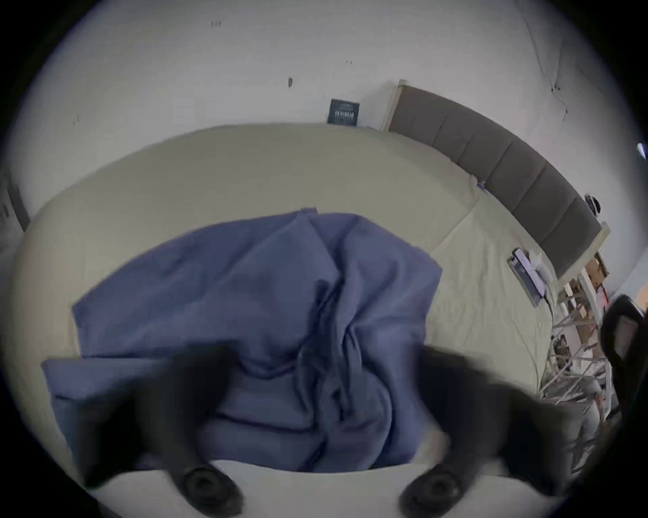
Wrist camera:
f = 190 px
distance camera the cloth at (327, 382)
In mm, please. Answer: 94mm
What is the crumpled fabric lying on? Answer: On the bed.
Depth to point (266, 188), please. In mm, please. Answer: 282mm
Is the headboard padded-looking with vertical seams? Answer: Yes, it is.
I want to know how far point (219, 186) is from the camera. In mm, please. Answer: 269mm
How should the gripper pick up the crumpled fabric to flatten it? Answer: Pinch it by two corners or edges, lift gently, and pull it taut before laying it down.
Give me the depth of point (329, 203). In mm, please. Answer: 281mm
